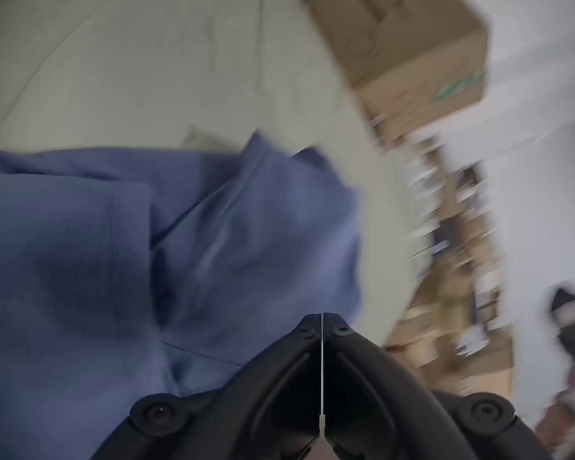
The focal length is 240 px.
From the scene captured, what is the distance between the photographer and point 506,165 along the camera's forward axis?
165.8cm

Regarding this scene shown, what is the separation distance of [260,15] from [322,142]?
12.36 inches

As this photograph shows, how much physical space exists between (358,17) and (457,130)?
2.008 m

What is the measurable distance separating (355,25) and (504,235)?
2.429 meters

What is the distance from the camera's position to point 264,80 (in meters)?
0.299

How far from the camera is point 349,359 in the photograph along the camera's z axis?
7.3 cm

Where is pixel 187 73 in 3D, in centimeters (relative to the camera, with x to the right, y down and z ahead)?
(-10.3, -14.9, 18.7)

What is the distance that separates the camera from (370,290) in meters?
0.427

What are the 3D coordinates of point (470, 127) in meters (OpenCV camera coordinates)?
(1.838, -1.044, 1.770)

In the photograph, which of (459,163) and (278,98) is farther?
(459,163)

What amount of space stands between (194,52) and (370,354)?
29.4 centimetres

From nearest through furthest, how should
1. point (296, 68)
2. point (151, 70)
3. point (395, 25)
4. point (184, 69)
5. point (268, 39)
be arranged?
1. point (151, 70)
2. point (184, 69)
3. point (268, 39)
4. point (296, 68)
5. point (395, 25)

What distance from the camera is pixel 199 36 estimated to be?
205 mm

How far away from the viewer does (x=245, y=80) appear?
0.856 ft

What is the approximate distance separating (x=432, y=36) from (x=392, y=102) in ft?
0.972

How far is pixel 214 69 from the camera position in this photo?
219mm

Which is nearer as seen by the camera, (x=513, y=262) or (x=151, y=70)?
(x=151, y=70)

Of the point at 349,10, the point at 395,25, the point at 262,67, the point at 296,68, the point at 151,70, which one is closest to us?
the point at 151,70

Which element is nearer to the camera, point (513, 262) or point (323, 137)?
point (323, 137)

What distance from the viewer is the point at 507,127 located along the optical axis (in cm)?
152.4

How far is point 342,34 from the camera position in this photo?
0.600 metres

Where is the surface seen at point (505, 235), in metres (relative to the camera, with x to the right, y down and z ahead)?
(2.207, 0.094, 1.726)

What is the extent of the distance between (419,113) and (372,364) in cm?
105.4
